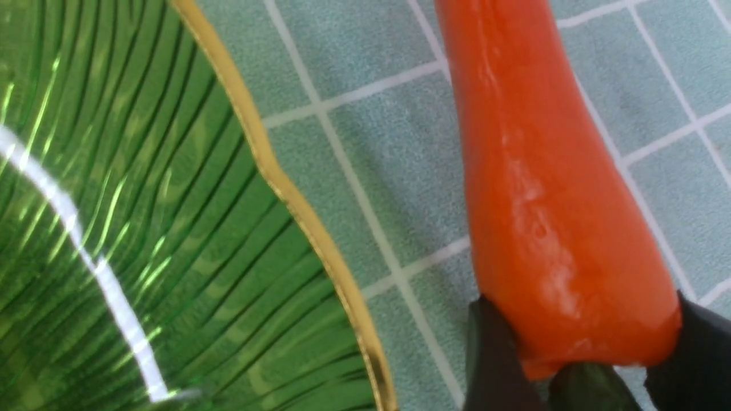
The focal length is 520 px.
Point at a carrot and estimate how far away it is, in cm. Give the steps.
Location: (572, 274)
Edges: (468, 216), (609, 153)
Size in pixels = √((609 − 468)² + (216 − 153)²) = 154 px
True size ≈ 3.0 cm
Depth = focal length × true size ÷ size in pixels = 520 × 3.0 ÷ 154 = 10.1 cm
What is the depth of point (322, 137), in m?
0.157
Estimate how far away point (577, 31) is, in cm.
19.9
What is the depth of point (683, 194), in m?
0.193
